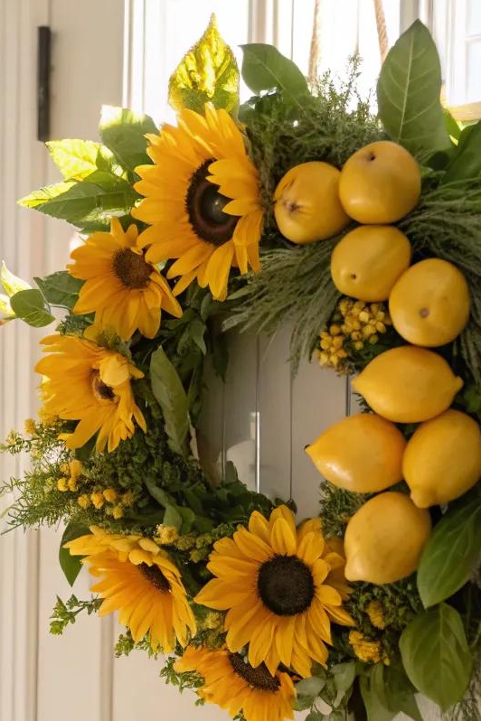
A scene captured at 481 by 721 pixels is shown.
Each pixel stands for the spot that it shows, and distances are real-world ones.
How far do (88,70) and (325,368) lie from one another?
0.48 metres

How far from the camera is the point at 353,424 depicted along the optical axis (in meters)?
0.85

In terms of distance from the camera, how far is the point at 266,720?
904 mm

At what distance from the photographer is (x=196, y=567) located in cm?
96

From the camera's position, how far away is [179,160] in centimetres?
94

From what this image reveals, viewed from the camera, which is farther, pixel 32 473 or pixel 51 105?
pixel 51 105

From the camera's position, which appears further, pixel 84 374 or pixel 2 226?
pixel 2 226

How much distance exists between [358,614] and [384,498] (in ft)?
0.32

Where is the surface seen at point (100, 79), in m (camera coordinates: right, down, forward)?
(-0.15, -0.29, 1.25)

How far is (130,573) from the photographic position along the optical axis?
3.16 feet

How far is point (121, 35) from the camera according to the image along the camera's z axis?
124 cm

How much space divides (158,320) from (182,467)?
13cm

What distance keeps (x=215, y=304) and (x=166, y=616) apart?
27 centimetres

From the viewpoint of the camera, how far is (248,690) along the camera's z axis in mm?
917

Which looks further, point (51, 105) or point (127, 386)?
point (51, 105)

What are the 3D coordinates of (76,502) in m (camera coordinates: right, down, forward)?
(-0.14, 0.12, 0.99)

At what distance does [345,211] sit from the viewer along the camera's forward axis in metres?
0.88

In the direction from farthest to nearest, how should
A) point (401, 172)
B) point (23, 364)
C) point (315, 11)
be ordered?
point (23, 364), point (315, 11), point (401, 172)

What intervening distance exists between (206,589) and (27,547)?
0.41m

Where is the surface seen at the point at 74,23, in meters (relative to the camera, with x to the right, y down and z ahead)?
(-0.18, -0.36, 1.28)

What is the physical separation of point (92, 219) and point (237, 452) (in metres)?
0.25

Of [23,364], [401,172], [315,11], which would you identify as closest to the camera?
[401,172]

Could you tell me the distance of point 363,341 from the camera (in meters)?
0.86
